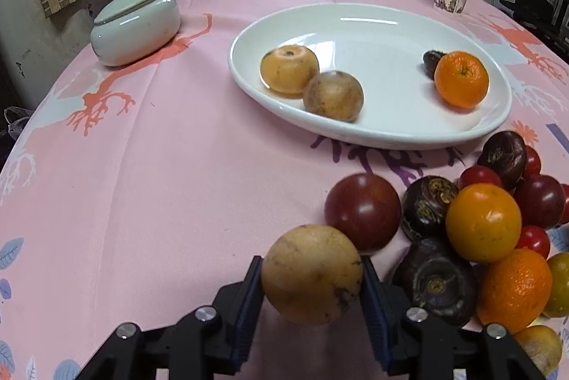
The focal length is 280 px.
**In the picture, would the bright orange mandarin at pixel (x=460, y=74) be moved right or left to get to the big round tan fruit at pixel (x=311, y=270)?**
left

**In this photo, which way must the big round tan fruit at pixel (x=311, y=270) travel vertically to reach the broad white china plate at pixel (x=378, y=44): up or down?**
up

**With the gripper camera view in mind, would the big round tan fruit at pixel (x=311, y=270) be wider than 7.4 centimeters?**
no

